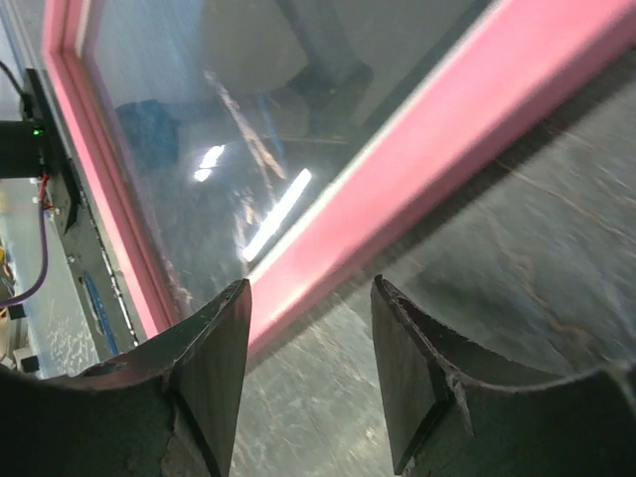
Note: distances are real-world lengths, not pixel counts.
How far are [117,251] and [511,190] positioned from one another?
28.7 cm

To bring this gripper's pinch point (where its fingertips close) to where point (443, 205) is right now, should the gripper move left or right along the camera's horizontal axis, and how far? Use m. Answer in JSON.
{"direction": "right", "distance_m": 0.044}

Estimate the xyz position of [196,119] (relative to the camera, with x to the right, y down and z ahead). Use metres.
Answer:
(-0.068, -0.067, 0.241)

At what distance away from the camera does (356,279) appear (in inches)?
6.81

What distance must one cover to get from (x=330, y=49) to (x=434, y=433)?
0.14 meters

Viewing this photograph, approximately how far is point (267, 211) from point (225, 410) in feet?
0.37

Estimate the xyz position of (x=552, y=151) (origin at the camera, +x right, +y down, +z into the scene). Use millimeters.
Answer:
(62, -23, 114)

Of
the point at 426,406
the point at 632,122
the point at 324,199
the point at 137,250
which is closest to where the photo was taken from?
the point at 426,406

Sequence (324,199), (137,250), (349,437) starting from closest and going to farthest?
(324,199)
(349,437)
(137,250)

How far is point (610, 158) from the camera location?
105mm

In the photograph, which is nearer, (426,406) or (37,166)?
(426,406)

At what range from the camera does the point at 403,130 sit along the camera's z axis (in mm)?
128

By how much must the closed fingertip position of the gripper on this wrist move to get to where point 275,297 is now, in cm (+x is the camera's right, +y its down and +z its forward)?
(-1.6, 0.9, 4.2)

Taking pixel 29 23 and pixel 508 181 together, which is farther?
pixel 29 23

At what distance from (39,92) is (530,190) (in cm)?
54.2

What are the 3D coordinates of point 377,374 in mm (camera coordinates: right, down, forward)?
(24, 55, 173)

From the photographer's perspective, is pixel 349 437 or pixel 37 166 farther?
pixel 37 166

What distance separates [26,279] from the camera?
29.26 inches

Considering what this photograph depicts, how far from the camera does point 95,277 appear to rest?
433 millimetres

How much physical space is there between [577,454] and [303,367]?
0.578 feet

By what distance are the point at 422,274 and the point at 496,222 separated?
0.03 m

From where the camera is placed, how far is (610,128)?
0.10 metres

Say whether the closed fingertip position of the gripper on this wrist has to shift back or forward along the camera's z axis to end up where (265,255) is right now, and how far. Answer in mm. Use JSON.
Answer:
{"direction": "forward", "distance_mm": 59}

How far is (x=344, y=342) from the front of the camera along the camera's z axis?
18.4cm

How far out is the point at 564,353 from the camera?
120 millimetres

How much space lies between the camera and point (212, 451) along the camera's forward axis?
0.09 meters

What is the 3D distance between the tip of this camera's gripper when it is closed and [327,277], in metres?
0.02
